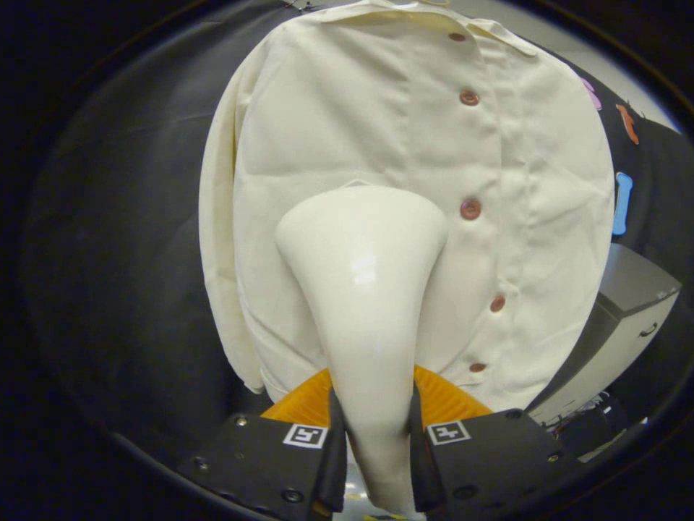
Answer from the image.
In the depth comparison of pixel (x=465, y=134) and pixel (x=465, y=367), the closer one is pixel (x=465, y=134).
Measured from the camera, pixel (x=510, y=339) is 16.5 cm away.
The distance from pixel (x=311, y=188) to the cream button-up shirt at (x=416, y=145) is 8.0 cm.
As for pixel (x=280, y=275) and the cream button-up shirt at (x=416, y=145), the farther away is pixel (x=280, y=275).
